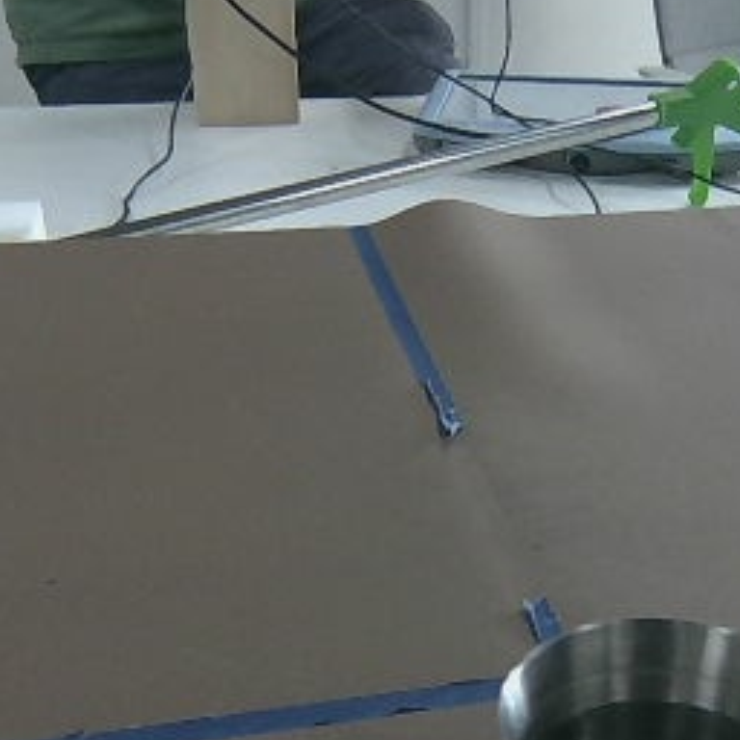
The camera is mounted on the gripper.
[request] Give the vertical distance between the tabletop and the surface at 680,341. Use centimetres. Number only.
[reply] 0.0
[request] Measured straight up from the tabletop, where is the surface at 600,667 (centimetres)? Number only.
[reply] 11.2
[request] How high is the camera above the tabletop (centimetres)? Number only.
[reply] 23.4
